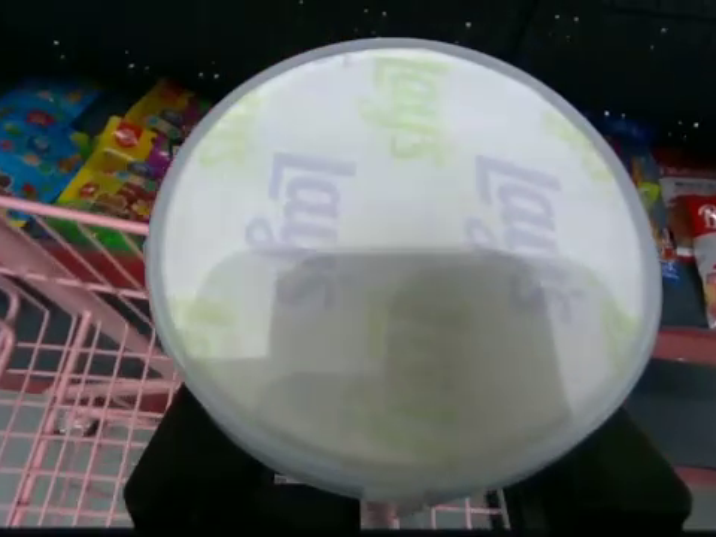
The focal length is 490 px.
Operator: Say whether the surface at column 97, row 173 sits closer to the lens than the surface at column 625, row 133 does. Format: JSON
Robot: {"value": true}
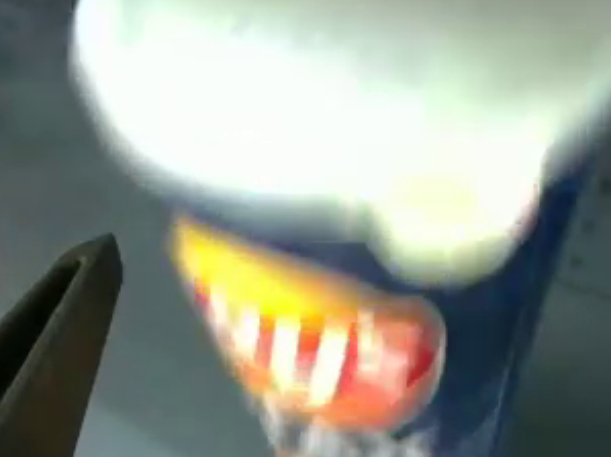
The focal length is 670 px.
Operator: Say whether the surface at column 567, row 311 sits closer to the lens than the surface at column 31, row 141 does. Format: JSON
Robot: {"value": true}
